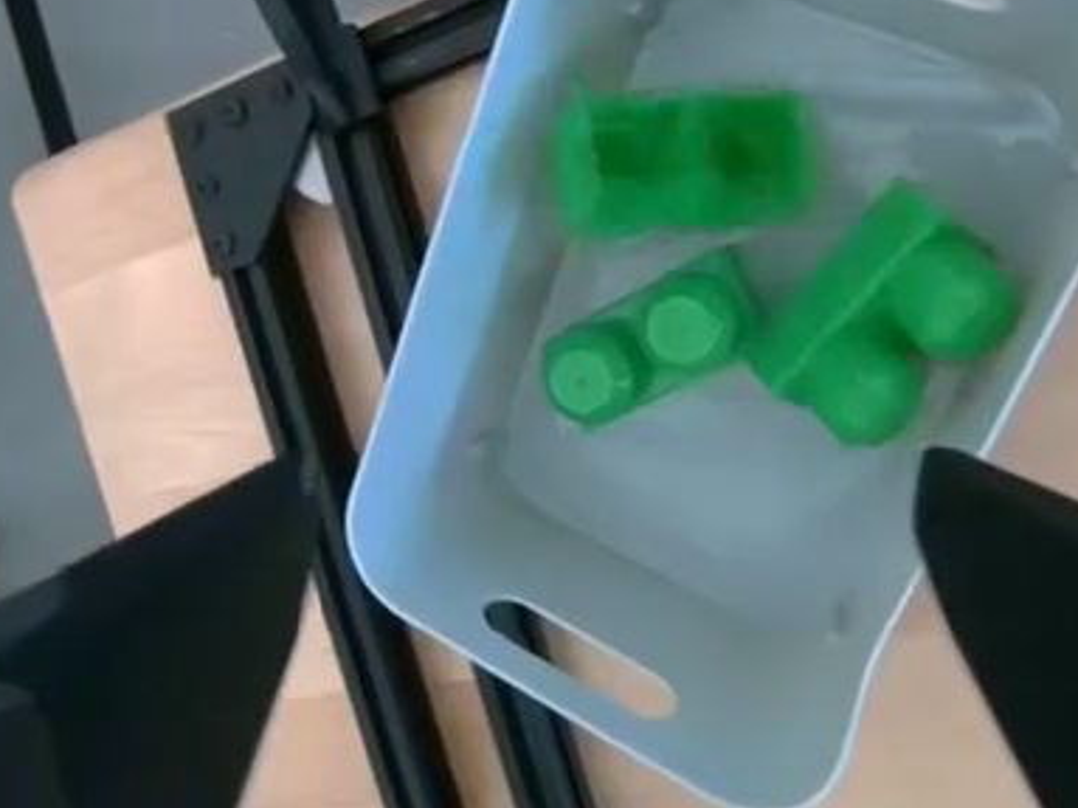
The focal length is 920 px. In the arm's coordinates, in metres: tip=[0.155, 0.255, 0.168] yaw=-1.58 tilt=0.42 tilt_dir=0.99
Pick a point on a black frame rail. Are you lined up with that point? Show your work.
Black frame rail: at (361, 243)
Spot straight below the gripper: (779, 351)
Gap right in the image: about -0.142 m
Gap up in the image: about 0.026 m
Image right, in the arm's axes = (cos(yaw), sin(yaw)) = (cos(-1.58), sin(-1.58)) = (-0.009, -1.000)
Image up, in the arm's axes = (-sin(yaw), cos(yaw)) = (1.000, -0.009)
Move = gap right * image right + gap up * image up = -0.142 * (-0.009, -1.000) + 0.026 * (1.000, -0.009) = (0.027, 0.142) m
Goal = tip + move = (0.155, 0.255) + (0.027, 0.142) = (0.182, 0.397) m
Length of the move = sqrt(0.027^2 + 0.142^2) = 0.145 m
Lined up (within 0.02 m)? 0.145 >= 0.02, so no
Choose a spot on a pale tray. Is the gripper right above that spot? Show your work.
Pale tray: at (463, 356)
Spot straight below the gripper: (779, 351)
Gap right in the image: about -0.091 m
Gap up in the image: about -0.006 m
Image right, in the arm's axes = (cos(yaw), sin(yaw)) = (cos(-1.58), sin(-1.58)) = (-0.009, -1.000)
Image up, in the arm's axes = (-sin(yaw), cos(yaw)) = (1.000, -0.009)
Move = gap right * image right + gap up * image up = -0.091 * (-0.009, -1.000) + (-0.006) * (1.000, -0.009) = (-0.005, 0.091) m
Goal = tip + move = (0.155, 0.255) + (-0.005, 0.091) = (0.150, 0.346) m
Length of the move = sqrt((-0.005)^2 + 0.091^2) = 0.091 m
Lined up (within 0.02 m)? 0.091 >= 0.02, so no
